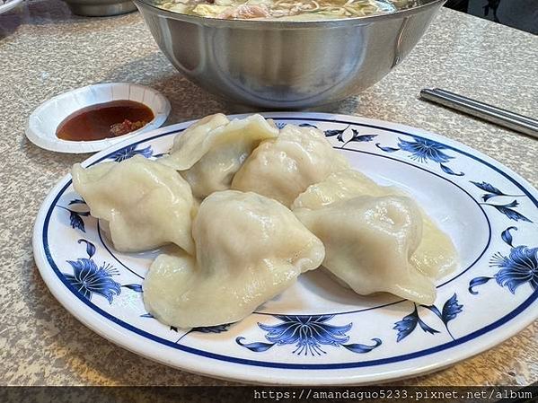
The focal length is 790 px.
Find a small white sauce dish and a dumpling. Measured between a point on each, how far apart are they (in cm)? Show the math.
Small white sauce dish: at (85, 99), depth ≈ 47.3 cm
Dumpling: at (232, 262), depth ≈ 32.6 cm
Offset in the image plane ≈ 12.8 cm
Depth offset = 47.3 - 32.6 = 14.7 cm
Distance = √(offset in the image plane² + depth offset²) = √(12.8² + 14.7²) = 19.5 cm
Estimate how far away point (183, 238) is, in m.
0.342
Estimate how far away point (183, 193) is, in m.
0.356
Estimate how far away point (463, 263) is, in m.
0.335
